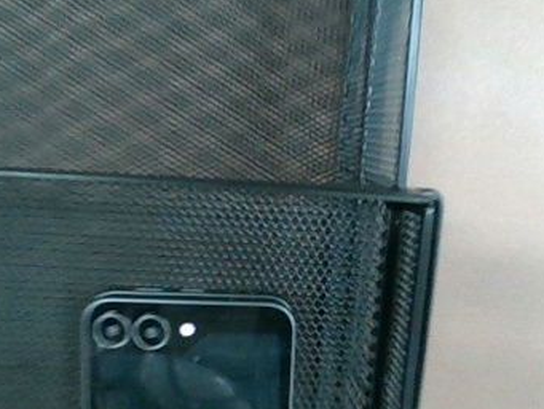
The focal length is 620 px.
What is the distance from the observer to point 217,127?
0.335m

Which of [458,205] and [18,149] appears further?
[458,205]

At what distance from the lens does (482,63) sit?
1.129 feet

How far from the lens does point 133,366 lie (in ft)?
0.679

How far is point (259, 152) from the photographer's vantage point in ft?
1.115

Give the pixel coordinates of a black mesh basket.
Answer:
(142, 43)

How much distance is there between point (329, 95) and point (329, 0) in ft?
0.160

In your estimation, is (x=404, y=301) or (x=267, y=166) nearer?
(x=404, y=301)

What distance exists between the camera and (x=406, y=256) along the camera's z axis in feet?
0.716

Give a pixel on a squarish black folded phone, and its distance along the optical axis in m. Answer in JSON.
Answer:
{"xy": [187, 406], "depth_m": 0.209}

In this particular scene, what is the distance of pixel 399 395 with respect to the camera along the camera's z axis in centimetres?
21.9

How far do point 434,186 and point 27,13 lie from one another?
9.40 inches

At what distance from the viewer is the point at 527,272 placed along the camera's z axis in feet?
1.189

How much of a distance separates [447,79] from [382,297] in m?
0.165

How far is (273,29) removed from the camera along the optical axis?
0.330 metres

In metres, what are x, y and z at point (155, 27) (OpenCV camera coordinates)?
(-0.062, -0.093, 0.325)

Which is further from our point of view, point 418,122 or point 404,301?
point 418,122

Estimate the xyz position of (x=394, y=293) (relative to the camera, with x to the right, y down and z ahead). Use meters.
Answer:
(0.043, 0.032, 0.222)

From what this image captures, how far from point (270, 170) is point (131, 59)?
3.74 inches
